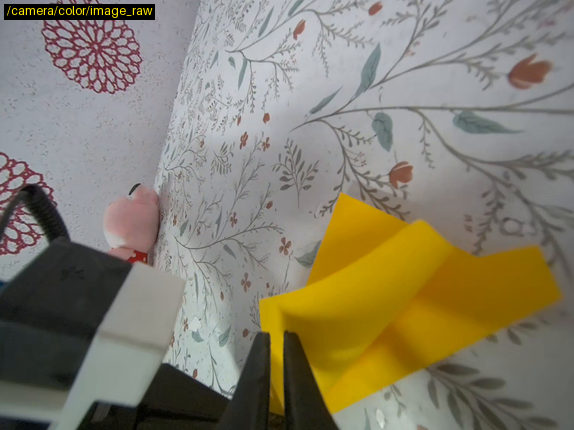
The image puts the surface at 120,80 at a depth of 52.8 cm.
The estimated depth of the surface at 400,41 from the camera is 13.1 cm.
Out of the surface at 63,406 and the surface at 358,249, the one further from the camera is the surface at 358,249.
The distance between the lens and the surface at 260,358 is 7.8 cm.
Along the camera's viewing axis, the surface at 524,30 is 9.3 cm out.
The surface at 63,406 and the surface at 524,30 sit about 19.6 cm from each other.
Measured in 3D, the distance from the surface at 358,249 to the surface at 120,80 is 65.4 cm.
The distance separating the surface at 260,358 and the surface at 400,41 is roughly 15.8 cm.
